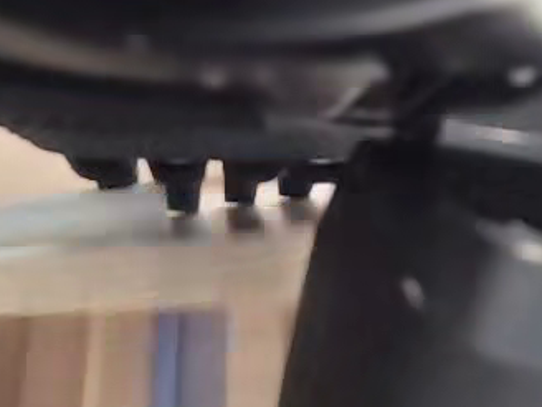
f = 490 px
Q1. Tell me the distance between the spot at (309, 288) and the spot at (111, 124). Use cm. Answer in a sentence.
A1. The distance from the spot at (309, 288) to the spot at (111, 124) is 3.4 cm.

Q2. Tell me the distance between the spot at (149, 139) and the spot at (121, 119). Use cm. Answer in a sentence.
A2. The distance from the spot at (149, 139) to the spot at (121, 119) is 0.6 cm.

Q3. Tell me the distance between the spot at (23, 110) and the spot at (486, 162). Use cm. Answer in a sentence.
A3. The distance from the spot at (23, 110) to the spot at (486, 162) is 5.5 cm.

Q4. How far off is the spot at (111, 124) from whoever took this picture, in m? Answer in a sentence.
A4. The spot at (111, 124) sits 0.064 m from the camera.

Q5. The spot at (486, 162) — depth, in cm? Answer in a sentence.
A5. Relative to the camera, the spot at (486, 162) sits at a depth of 5.6 cm.

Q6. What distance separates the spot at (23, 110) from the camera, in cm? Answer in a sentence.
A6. Seen from the camera, the spot at (23, 110) lies at a depth of 6.1 cm.

